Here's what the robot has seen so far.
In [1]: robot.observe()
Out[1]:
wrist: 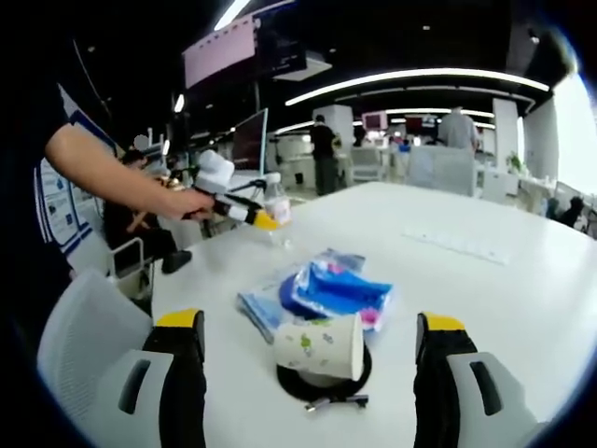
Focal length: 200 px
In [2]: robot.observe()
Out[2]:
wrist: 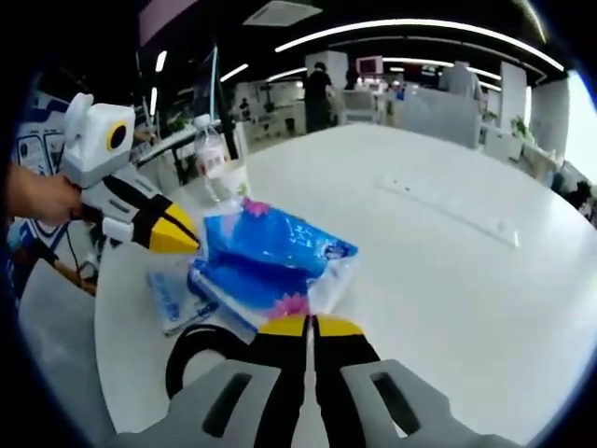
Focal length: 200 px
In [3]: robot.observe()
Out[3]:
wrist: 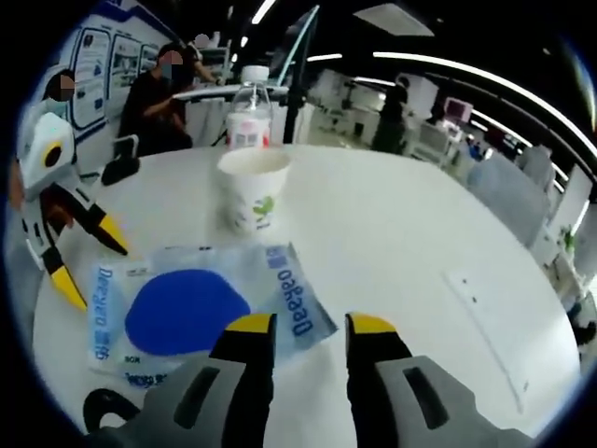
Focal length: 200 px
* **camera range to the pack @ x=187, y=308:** 12.4 centimeters
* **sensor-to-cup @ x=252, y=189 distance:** 16.4 centimeters
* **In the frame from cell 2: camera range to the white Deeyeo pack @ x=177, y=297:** 19.2 centimeters
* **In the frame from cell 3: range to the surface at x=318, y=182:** 34.2 centimeters
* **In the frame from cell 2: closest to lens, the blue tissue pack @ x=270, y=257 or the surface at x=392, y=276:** the blue tissue pack @ x=270, y=257
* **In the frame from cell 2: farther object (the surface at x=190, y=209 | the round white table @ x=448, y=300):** the surface at x=190, y=209
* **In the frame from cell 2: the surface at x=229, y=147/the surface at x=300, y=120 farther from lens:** the surface at x=300, y=120
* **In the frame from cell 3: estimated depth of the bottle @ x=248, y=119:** 19.5 centimeters
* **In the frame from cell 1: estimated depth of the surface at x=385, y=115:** 280.1 centimeters
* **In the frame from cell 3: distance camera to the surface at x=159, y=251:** 16.6 centimeters
